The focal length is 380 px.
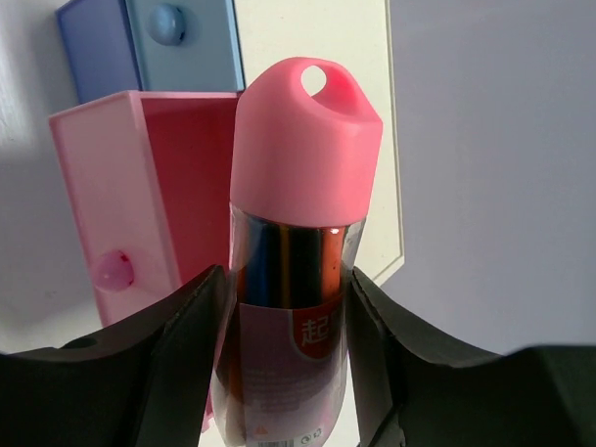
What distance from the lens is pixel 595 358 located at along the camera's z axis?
33mm

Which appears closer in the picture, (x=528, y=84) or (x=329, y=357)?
(x=329, y=357)

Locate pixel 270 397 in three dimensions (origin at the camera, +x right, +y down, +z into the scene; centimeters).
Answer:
(-0.8, 5.2, 11.4)

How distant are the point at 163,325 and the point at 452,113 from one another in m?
0.483

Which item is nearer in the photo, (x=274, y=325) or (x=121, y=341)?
(x=121, y=341)

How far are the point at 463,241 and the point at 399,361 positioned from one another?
49.9cm

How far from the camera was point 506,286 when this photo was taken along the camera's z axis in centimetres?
49.8

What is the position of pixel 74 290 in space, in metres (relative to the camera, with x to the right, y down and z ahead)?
(-0.161, 0.048, 0.274)

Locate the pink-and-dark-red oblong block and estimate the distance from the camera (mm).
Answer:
(299,236), 102 mm

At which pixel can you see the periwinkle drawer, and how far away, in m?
[89,50], 0.244 m

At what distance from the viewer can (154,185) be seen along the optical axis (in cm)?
14.8

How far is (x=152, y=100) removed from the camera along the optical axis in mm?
151

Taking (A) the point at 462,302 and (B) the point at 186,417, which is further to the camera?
(A) the point at 462,302

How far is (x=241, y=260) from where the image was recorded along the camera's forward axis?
0.110 metres

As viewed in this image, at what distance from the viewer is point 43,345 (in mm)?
259

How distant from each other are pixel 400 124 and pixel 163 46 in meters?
0.387

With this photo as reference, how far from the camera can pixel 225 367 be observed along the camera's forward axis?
118mm

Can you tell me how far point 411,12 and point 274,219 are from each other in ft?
1.590

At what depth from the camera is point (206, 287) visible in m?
0.117
